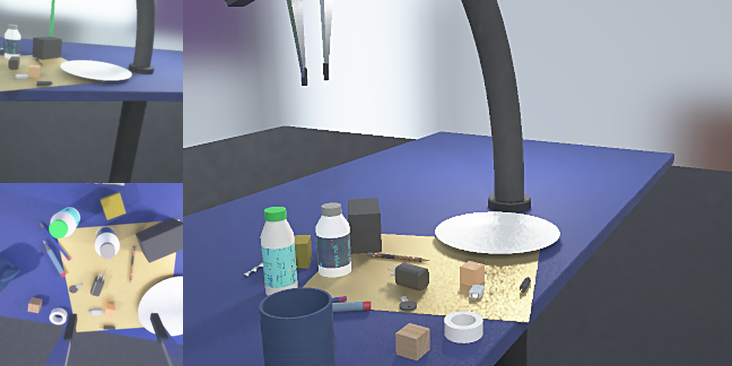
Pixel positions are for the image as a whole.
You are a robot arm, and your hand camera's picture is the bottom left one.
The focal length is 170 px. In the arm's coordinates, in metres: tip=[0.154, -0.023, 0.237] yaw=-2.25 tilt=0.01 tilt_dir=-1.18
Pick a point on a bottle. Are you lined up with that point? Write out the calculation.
Bottle: pixel (106, 242)
Spot straight below the gripper: (106, 245)
Error right in the image ≈ 0.000 m
Error up in the image ≈ 0.003 m
Image right, in the arm's axes = (cos(yaw), sin(yaw)) = (cos(-2.25), sin(-2.25)) = (-0.628, -0.778)
Image up, in the arm's axes = (-sin(yaw), cos(yaw)) = (0.778, -0.628)
Move = error right × image right + error up × image up = 0.000 × (-0.628, -0.778) + 0.003 × (0.778, -0.628) = (0.002, -0.002) m
Target = tip + move = (0.154, -0.023) + (0.002, -0.002) = (0.156, -0.025) m
Distance to move = √(0.002² + (-0.002)²) = 0.003 m
Lined up (within 0.02 m)? 0.003 < 0.02, so yes
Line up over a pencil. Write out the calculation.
Pencil: pixel (132, 263)
Spot straight below the gripper: (106, 245)
Error right in the image ≈ 0.071 m
Error up in the image ≈ -0.085 m
Image right, in the arm's axes = (cos(yaw), sin(yaw)) = (cos(-2.25), sin(-2.25)) = (-0.628, -0.778)
Image up, in the arm's axes = (-sin(yaw), cos(yaw)) = (0.778, -0.628)
Move = error right × image right + error up × image up = 0.071 × (-0.628, -0.778) + (-0.085) × (0.778, -0.628) = (-0.111, -0.002) m
Target = tip + move = (0.154, -0.023) + (-0.111, -0.002) = (0.043, -0.025) m
Distance to move = √((-0.111)² + (-0.002)²) = 0.111 m
Already lined up (within 0.02 m)? 0.111 ≥ 0.02, so no
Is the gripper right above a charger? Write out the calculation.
Charger: pixel (97, 286)
Spot straight below the gripper: (106, 245)
Error right in the image ≈ -0.021 m
Error up in the image ≈ -0.138 m
Image right, in the arm's axes = (cos(yaw), sin(yaw)) = (cos(-2.25), sin(-2.25)) = (-0.628, -0.778)
Image up, in the arm's axes = (-sin(yaw), cos(yaw)) = (0.778, -0.628)
Move = error right × image right + error up × image up = -0.021 × (-0.628, -0.778) + (-0.138) × (0.778, -0.628) = (-0.094, 0.103) m
Target = tip + move = (0.154, -0.023) + (-0.094, 0.103) = (0.060, 0.080) m
Distance to move = √((-0.094)² + 0.103²) = 0.139 m
Lined up (within 0.02 m)? 0.139 ≥ 0.02, so no
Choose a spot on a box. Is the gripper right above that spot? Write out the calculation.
Box: pixel (163, 239)
Spot straight below the gripper: (106, 245)
Error right in the image ≈ 0.119 m
Error up in the image ≈ 0.000 m
Image right, in the arm's axes = (cos(yaw), sin(yaw)) = (cos(-2.25), sin(-2.25)) = (-0.628, -0.778)
Image up, in the arm's axes = (-sin(yaw), cos(yaw)) = (0.778, -0.628)
Move = error right × image right + error up × image up = 0.119 × (-0.628, -0.778) + 0.000 × (0.778, -0.628) = (-0.075, -0.093) m
Target = tip + move = (0.154, -0.023) + (-0.075, -0.093) = (0.079, -0.116) m
Distance to move = √((-0.075)² + (-0.093)²) = 0.119 m
Lined up (within 0.02 m)? 0.119 ≥ 0.02, so no
